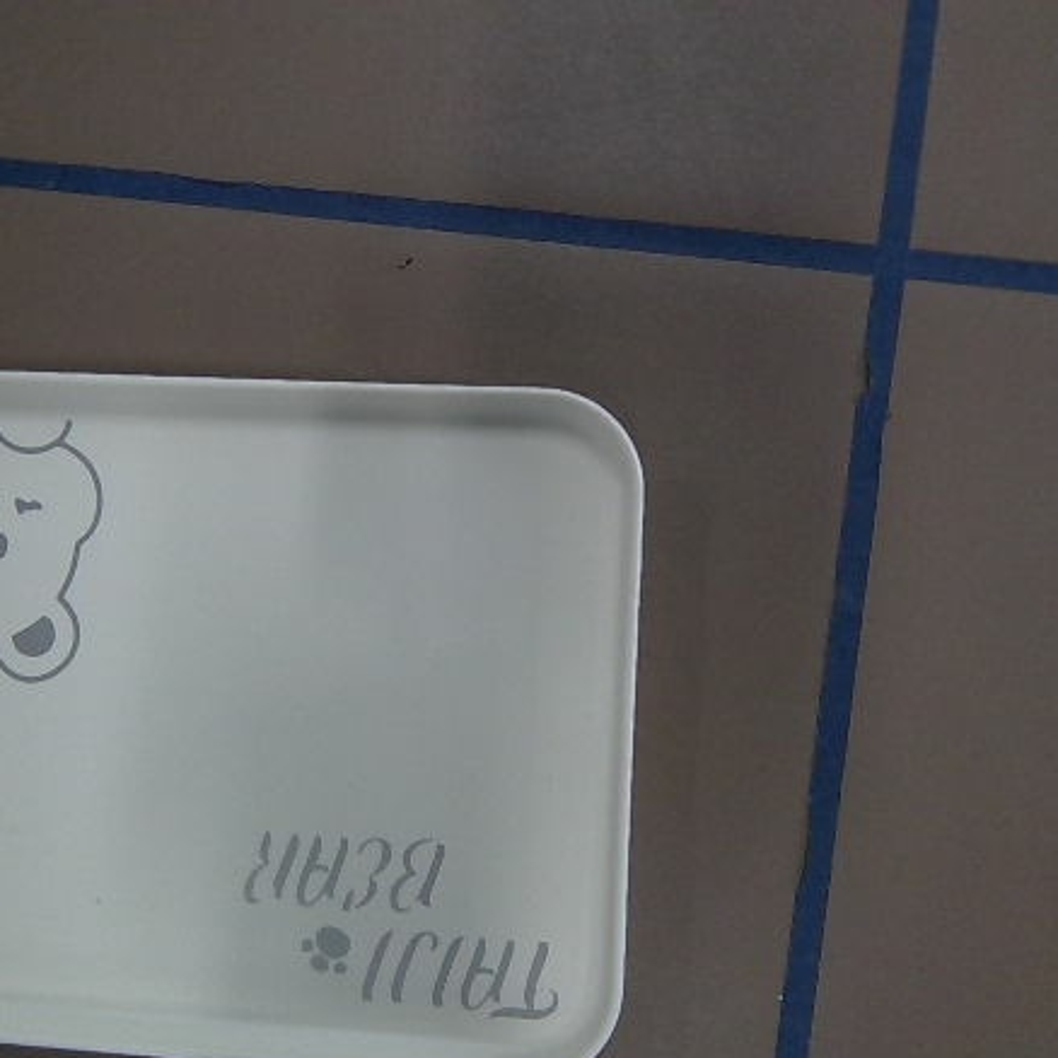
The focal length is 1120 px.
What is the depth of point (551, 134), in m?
0.381
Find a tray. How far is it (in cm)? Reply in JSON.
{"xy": [179, 718], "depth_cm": 37.8}
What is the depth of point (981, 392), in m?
0.365
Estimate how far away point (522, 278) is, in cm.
37.9
